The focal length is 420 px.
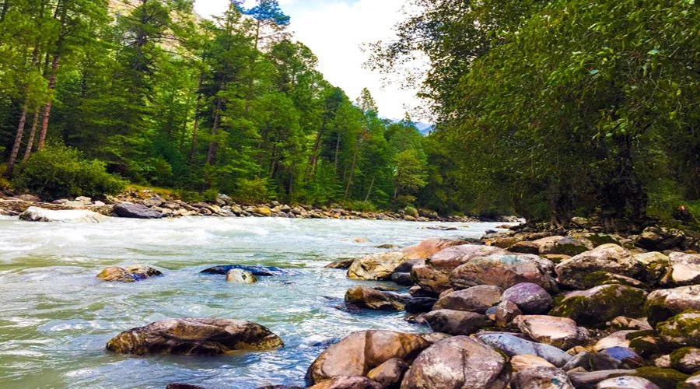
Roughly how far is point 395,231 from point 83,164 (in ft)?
62.6

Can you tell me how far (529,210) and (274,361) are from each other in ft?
69.7

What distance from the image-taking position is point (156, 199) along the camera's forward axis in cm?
2727

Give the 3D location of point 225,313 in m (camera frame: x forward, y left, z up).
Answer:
(6.20, 1.82, -1.74)

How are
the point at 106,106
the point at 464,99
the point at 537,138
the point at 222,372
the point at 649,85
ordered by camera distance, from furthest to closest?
the point at 106,106, the point at 464,99, the point at 537,138, the point at 649,85, the point at 222,372

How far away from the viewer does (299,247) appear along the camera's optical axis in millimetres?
15570

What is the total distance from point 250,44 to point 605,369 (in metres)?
40.0

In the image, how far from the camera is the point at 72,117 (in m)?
29.9

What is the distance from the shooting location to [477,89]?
7.83 m

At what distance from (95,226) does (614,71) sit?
17.2 meters

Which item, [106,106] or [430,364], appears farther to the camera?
[106,106]

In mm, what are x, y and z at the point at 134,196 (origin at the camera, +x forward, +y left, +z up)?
(27016, 13755, -124)

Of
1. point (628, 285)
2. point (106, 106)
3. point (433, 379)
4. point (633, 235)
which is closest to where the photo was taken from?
point (433, 379)

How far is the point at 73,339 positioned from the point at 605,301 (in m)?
6.39

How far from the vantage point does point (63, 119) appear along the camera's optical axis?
2997 cm

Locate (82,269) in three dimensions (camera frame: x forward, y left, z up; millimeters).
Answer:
(8641, 5481, -1535)

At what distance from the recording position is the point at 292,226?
24438mm

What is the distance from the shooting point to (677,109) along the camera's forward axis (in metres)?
4.66

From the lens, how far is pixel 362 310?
22.5ft

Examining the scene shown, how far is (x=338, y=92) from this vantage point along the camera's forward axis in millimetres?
51250

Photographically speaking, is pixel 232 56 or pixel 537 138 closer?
pixel 537 138

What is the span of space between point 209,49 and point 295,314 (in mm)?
35106

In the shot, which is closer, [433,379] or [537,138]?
[433,379]
